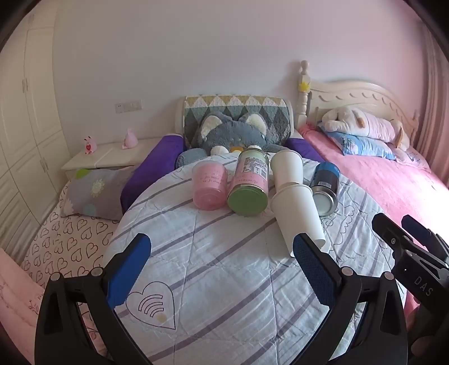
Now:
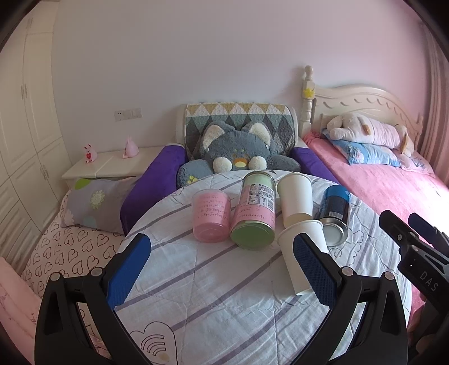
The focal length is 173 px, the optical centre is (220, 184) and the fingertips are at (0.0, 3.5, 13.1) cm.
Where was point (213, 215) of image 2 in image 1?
[211, 181]
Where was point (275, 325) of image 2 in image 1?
[272, 285]
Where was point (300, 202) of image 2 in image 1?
[291, 173]
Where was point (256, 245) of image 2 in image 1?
[252, 213]
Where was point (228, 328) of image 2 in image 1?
[225, 286]
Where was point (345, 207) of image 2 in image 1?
[334, 180]
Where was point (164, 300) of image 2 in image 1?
[163, 261]
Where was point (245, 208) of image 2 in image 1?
[240, 175]
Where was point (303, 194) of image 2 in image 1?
[294, 165]
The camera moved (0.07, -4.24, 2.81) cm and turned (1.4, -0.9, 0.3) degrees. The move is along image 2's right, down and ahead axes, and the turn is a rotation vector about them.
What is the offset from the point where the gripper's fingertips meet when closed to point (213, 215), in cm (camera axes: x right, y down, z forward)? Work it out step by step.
Match in image 1: (211, 181)
Lens distortion: small
Corrected for the turn = (211, 181) rotated by (-1.4, 0.9, -0.3) degrees = (214, 185)
Disparity in y = 185 − 215 = -30 px
Pixels from centre = 185 − 184 = 1 px
Depth = (focal length × move down − pixels from centre × move ahead) ÷ disparity = (173 × (-4.24) − 1 × 2.81) ÷ (-30) = (-733.52 − 2.81) ÷ (-30) = -736.33 ÷ (-30) = 24.5 cm
Right of the camera = (x − centre x) × depth ÷ focal length = (213 − 220) × 24.5 ÷ 173 = -1.0 cm
Down from the camera = (y − centre y) × depth ÷ focal length = (215 − 184) × 24.5 ÷ 173 = 4.4 cm
Offset = (right, down, depth) − fingertips = (-1.0, 4.4, 24.5) − (0.0, 3.5, 13.1) = (-1.0, 0.9, 11.4) cm
If I closed now, would that point be between the fingertips? no
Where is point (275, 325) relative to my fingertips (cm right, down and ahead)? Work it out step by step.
Match in image 1: (272, 285)
Lens distortion: too large to triangulate
Estimated depth ≈ 15.0 cm
Right of the camera ≈ 6.7 cm
Down from the camera ≈ 17.1 cm
Offset = (right, down, depth) − fingertips = (6.7, 17.1, 15.0) − (0.0, 3.5, 13.1) = (6.7, 13.6, 1.9) cm
If I closed now, would that point be between the fingertips? no
